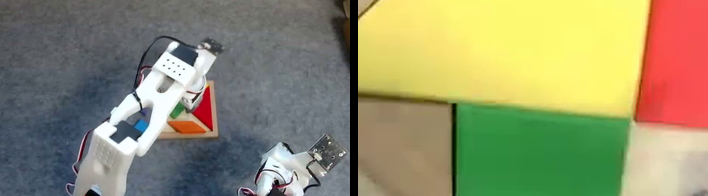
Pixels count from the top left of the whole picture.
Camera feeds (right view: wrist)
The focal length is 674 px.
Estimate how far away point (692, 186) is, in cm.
15.0
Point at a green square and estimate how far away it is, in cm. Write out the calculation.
Pixel: (539, 174)
Edge pixels: (453, 170), (620, 186)
Size in the image = sqrt((620 - 453)^2 + (186 - 170)^2) = 168 px
Real size ≈ 3.6 cm
Depth = focal length * real size / size in the image = 674 * 3.6 / 168 = 14.4 cm
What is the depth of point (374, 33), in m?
0.131
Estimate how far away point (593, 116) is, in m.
0.136
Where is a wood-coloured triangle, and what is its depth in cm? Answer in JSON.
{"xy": [389, 150], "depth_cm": 14.4}
